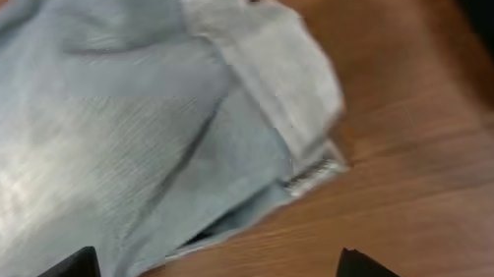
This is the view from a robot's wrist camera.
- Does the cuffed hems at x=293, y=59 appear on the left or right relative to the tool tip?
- For the cuffed hems at x=293, y=59, it's right.
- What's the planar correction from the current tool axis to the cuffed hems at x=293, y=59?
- It's 0.038 m to the right and 0.041 m up in the gripper's frame.
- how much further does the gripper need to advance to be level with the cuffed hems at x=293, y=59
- 0.112 m in the pointing direction.
